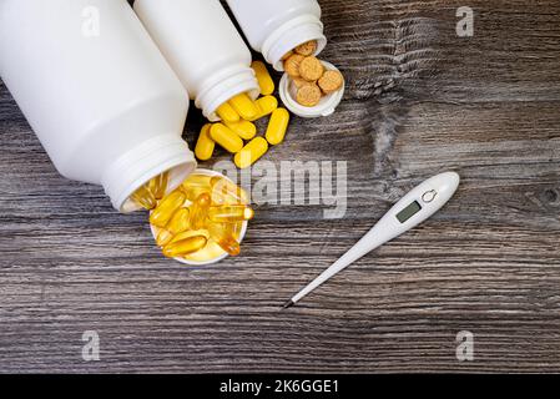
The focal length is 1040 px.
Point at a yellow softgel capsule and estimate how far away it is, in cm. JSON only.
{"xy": [185, 246], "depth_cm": 57.4}
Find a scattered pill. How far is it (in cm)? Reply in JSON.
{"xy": [231, 213], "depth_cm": 57.6}
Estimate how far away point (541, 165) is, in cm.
60.3
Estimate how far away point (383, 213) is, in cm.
60.1
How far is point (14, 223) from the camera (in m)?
0.607
